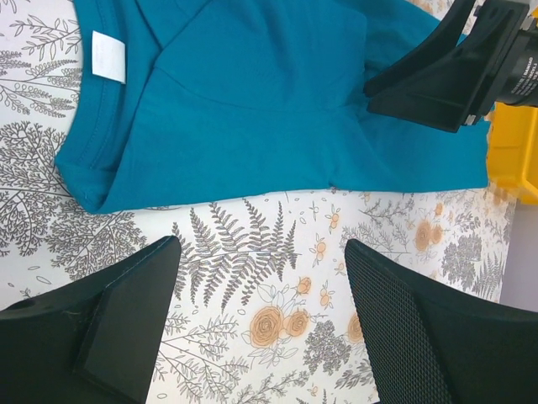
Operator: State whether the fingertips appear to the right or left of the small white neck label at x=107, y=50 in the image.
Robot: right
Operator: In terms of the image's left and right, which way does the teal-blue t-shirt at x=241, y=101 go to reach the small white neck label at x=107, y=50?
Robot: left
